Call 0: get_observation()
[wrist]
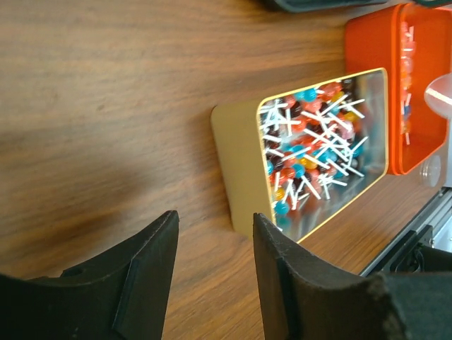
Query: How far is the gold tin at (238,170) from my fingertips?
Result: 6.2 centimetres
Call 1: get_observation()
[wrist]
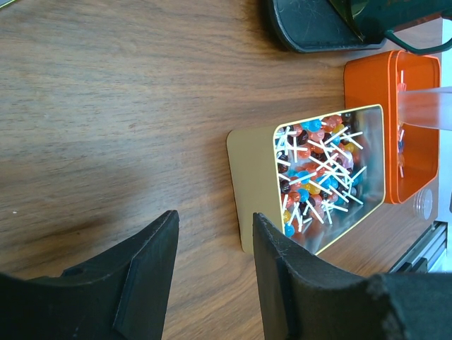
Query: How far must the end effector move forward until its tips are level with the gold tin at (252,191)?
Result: 5.1 centimetres
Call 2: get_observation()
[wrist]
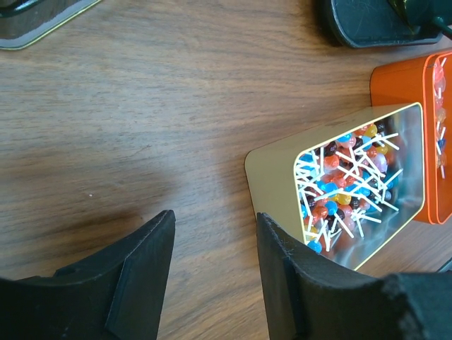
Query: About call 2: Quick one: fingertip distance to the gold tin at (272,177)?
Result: 6.0 centimetres
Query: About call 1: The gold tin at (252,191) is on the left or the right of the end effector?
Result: right
